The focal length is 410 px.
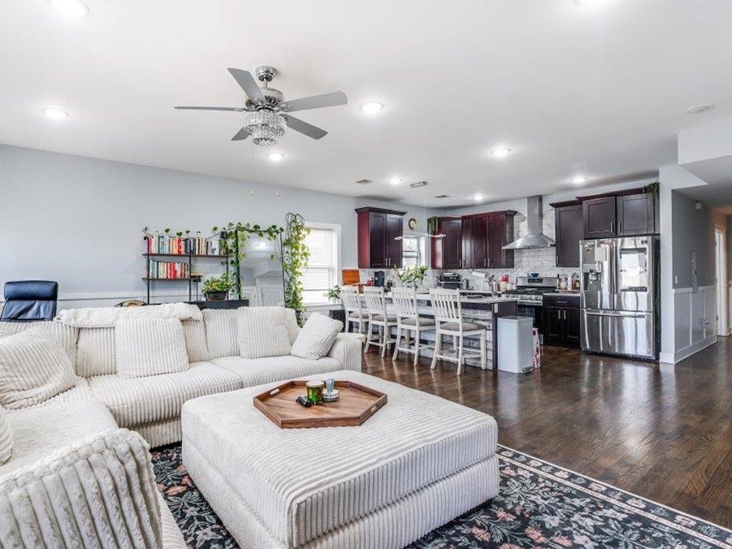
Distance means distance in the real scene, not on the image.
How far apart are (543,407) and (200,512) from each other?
2.96 metres

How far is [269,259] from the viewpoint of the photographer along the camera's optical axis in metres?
6.24

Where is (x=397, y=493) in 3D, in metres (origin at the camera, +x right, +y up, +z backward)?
(0.12, -0.90, -1.74)

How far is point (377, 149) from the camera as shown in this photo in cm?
476

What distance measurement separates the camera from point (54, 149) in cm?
430

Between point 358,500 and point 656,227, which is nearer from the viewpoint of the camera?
point 358,500

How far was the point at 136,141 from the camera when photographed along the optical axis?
4.16m

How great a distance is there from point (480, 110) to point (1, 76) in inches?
148

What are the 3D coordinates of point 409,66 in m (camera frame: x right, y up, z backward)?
(0.28, 1.44, -2.86)

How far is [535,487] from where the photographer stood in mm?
2399

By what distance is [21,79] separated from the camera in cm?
271

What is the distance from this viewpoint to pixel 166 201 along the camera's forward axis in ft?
17.4

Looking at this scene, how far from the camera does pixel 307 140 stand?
4298mm

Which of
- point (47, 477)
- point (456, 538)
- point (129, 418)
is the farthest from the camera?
point (129, 418)

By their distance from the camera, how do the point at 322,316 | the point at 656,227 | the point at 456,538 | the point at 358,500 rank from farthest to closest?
the point at 656,227
the point at 322,316
the point at 456,538
the point at 358,500

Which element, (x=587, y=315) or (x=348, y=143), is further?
(x=587, y=315)

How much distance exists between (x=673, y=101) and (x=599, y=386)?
8.92 feet

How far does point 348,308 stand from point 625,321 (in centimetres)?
385

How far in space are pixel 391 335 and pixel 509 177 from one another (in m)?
3.00

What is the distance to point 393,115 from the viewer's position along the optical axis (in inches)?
147

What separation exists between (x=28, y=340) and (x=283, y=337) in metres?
1.91

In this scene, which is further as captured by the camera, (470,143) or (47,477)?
(470,143)

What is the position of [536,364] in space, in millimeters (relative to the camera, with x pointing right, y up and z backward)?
(2039, -1090, -5319)
